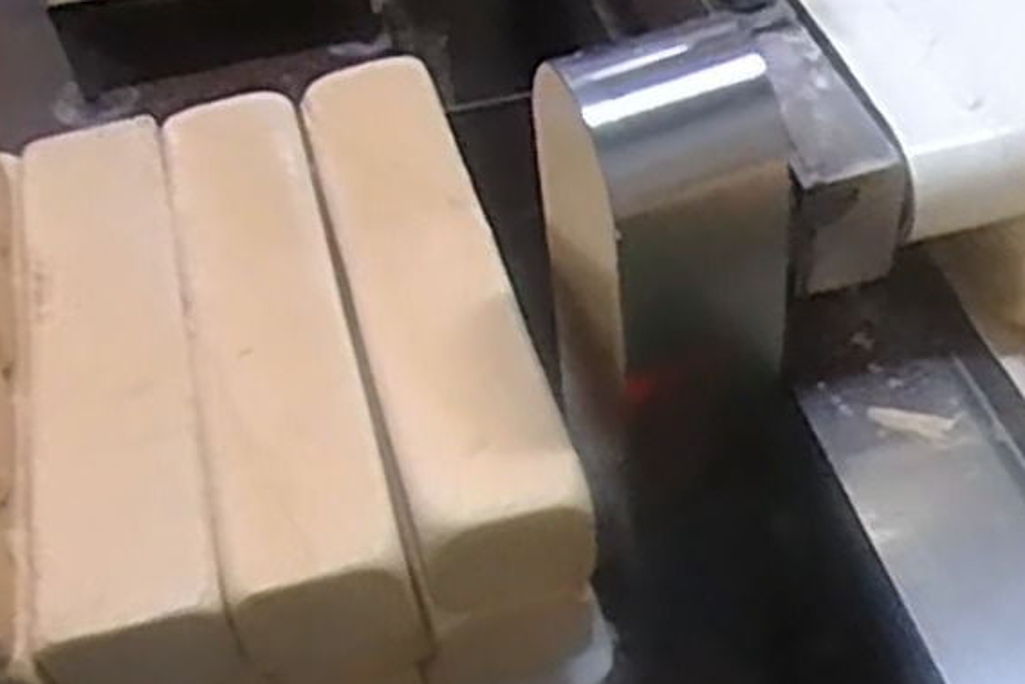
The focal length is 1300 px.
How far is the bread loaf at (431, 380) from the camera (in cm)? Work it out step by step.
Endpoints: (383, 59), (521, 608)
Physical size ≈ 29.1 cm
Size in pixels = √((521 - 383)² + (608 - 59)²) = 566 px
Distance from the camera = focal length × physical size / size in pixels = 1300 × 29.1 / 566 = 66.8 cm
